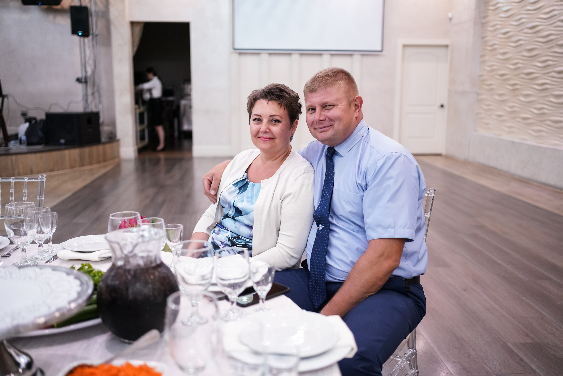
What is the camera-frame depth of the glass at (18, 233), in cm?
162.0
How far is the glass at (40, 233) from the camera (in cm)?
166.4
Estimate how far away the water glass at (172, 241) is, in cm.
159.8
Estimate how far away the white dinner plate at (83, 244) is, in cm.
169.0
